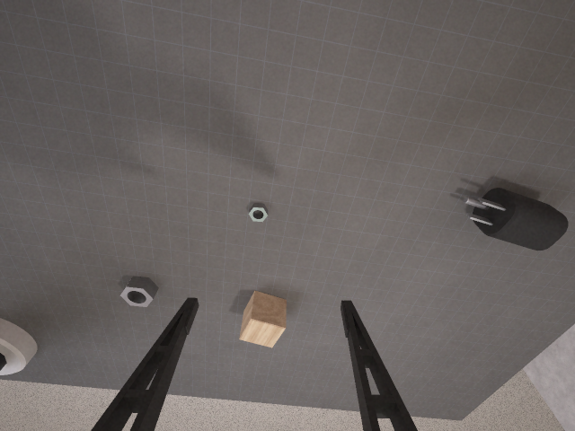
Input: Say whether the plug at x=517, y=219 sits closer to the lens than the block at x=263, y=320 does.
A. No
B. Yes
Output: B
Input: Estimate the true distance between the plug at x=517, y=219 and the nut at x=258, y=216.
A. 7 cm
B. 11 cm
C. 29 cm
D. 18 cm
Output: D
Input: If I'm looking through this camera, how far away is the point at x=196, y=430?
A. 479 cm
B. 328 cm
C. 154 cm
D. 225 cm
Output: D
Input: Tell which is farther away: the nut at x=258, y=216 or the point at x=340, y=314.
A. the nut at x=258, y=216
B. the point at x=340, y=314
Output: B
